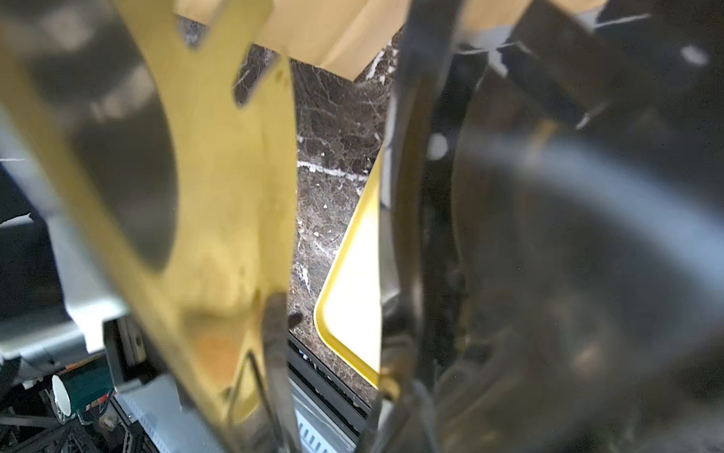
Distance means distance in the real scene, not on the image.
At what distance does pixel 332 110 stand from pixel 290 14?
0.451 ft

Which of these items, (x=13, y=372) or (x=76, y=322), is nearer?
(x=76, y=322)

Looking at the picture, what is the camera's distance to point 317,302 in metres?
0.369

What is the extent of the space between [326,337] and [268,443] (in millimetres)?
309

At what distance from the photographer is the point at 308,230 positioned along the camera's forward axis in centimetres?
38.6

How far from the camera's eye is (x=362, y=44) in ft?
0.948

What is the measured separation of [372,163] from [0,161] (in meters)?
0.585

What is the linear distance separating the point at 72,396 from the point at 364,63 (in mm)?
783

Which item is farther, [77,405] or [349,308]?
[77,405]

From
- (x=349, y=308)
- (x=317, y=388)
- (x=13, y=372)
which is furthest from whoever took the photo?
(x=317, y=388)

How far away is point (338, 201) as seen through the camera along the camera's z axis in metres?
0.361

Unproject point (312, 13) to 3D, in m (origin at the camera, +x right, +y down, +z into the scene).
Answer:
(-0.035, -0.135, 0.223)

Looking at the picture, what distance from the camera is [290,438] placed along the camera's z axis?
3.52 inches

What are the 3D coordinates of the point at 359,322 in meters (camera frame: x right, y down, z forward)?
(-0.005, 0.099, 0.362)

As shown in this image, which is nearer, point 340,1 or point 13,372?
point 13,372

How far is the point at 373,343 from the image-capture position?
35.9 cm

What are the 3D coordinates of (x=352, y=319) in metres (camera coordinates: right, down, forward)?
(-0.013, 0.097, 0.365)

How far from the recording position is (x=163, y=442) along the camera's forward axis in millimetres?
638

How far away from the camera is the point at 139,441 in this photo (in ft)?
2.220

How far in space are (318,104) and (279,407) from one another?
312 millimetres

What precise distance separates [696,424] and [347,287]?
276 millimetres

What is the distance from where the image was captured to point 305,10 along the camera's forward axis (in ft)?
0.709

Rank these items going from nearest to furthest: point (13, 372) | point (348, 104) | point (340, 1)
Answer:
point (13, 372) → point (340, 1) → point (348, 104)
